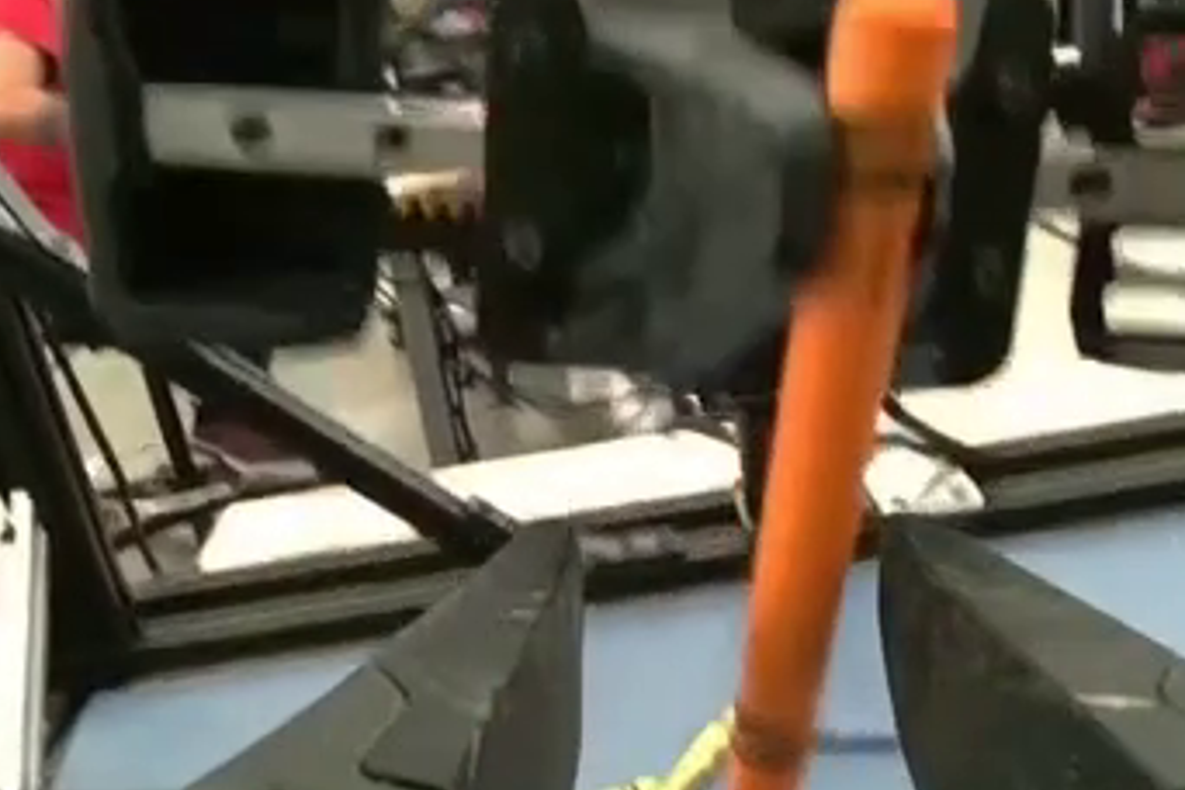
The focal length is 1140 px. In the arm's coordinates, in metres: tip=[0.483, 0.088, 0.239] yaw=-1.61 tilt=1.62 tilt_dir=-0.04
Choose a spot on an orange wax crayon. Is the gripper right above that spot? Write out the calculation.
Orange wax crayon: pixel (829, 403)
Going straight down, the gripper lands at: (728, 611)
Error right in the image: about 0.011 m
Error up in the image: about -0.005 m, ignoring height (the point only appears above the landing spot because of the viewpoint)
Image right, in the arm's axes = (cos(yaw), sin(yaw)) = (cos(-1.61), sin(-1.61)) = (-0.039, -0.999)
Image up, in the arm's axes = (-sin(yaw), cos(yaw)) = (0.999, -0.039)
Move = error right * image right + error up * image up = 0.011 * (-0.039, -0.999) + (-0.005) * (0.999, -0.039) = (-0.005, -0.011) m
Goal = tip + move = (0.483, 0.088) + (-0.005, -0.011) = (0.478, 0.077) m
Length of the move = sqrt((-0.005)^2 + (-0.011)^2) = 0.012 m
Lined up (within 0.02 m)? 0.012 < 0.02, so yes
